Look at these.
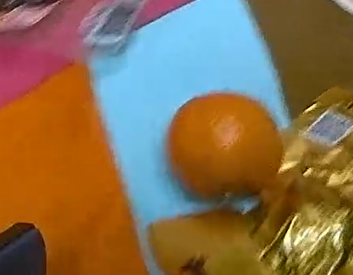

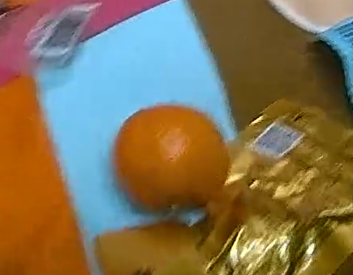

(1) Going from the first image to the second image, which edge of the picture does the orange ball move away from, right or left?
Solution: Right.
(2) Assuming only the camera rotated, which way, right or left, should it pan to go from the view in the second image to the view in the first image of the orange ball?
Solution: Left.
